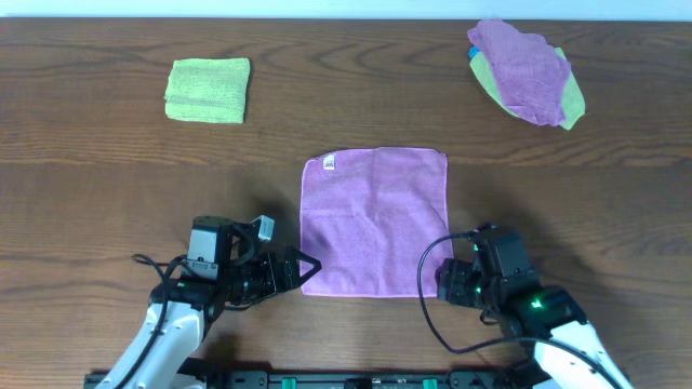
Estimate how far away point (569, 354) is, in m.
0.536
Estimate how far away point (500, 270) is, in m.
0.641
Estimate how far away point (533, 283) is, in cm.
63.7
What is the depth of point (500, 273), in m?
0.645
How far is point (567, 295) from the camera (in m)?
0.588
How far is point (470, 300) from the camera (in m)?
0.747
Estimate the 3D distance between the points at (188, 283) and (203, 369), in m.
0.137
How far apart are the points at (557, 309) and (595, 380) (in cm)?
8.9
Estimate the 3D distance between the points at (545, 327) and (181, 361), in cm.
42.0
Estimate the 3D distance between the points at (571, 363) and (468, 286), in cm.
22.6
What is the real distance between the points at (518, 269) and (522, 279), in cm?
1.4
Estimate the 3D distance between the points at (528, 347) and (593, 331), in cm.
7.6
